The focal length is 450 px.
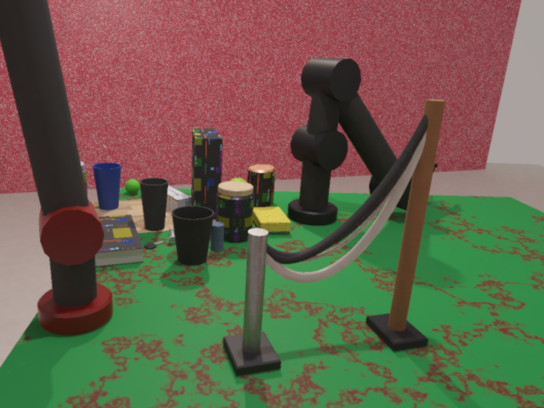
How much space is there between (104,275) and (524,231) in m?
1.05

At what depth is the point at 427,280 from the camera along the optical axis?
0.90 m

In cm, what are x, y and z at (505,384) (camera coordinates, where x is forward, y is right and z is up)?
(61.6, 30.8, -23.9)

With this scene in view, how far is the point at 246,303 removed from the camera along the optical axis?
1.947 ft

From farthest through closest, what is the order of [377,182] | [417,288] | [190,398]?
1. [377,182]
2. [417,288]
3. [190,398]

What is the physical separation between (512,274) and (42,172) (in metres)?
0.90

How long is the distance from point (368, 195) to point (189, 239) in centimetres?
76.3

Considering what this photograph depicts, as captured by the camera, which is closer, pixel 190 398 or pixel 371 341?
pixel 190 398

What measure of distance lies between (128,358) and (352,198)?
947 millimetres

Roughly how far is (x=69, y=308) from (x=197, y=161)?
52.2 centimetres

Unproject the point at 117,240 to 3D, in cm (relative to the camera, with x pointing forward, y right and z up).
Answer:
(90.1, -31.3, -7.3)

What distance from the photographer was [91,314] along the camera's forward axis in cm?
64.3

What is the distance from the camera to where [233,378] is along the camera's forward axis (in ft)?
1.91

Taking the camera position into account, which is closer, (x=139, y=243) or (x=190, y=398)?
(x=190, y=398)

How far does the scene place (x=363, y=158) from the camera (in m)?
1.18

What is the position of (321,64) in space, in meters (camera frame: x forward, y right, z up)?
(1.079, 0.117, 0.331)

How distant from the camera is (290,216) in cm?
118.1

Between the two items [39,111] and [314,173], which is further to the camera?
[314,173]

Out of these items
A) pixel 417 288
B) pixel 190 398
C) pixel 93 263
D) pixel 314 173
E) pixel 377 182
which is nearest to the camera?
pixel 190 398

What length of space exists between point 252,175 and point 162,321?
551mm

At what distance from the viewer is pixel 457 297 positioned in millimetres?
839

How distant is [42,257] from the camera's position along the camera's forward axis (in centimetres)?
256.2

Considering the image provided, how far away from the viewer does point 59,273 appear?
0.63 meters
